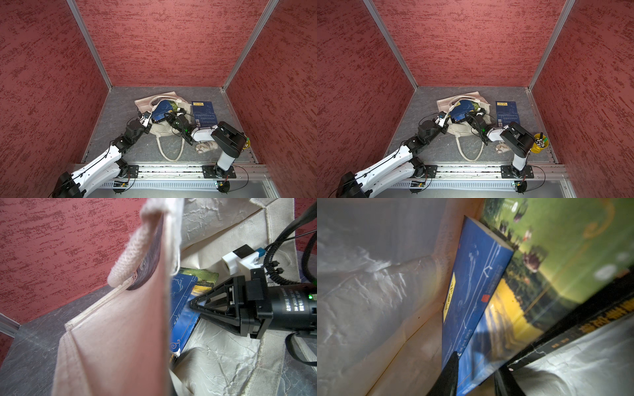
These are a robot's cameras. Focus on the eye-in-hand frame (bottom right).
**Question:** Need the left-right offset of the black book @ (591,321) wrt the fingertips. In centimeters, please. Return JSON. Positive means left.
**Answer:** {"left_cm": -9.7}

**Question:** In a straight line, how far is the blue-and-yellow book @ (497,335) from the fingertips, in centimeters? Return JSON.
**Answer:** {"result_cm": 4.0}

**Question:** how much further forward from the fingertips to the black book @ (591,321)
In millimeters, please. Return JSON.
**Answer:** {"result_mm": 11}

